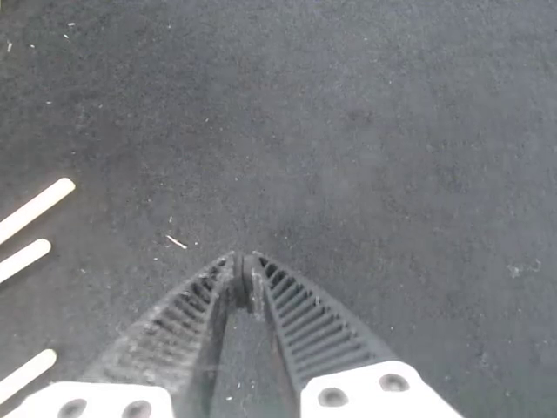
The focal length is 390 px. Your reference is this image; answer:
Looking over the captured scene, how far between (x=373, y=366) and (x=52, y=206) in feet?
0.399

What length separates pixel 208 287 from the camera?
0.114m

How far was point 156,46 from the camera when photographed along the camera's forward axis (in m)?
0.158

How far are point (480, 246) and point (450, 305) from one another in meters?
0.028

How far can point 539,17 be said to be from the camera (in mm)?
184

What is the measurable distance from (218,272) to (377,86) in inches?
4.11

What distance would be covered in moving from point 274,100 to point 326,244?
6.2cm

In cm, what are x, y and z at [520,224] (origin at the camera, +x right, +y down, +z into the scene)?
(10.3, 0.9, 16.7)

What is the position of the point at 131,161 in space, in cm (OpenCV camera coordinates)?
(-5.3, -1.6, 14.9)

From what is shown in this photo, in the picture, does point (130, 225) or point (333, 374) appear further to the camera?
point (130, 225)

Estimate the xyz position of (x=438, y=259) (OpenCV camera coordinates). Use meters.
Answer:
(0.066, 0.023, 0.160)

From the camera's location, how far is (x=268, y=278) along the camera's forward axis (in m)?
0.121

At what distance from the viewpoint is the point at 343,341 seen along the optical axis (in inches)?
3.63

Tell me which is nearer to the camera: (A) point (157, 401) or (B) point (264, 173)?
(A) point (157, 401)

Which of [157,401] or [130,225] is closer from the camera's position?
[157,401]

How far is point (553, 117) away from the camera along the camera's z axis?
0.176 metres

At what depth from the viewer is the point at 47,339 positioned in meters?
0.136

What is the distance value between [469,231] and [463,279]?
0.020 meters

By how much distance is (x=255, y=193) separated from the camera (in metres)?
0.153

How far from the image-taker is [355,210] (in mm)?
158

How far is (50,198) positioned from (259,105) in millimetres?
85
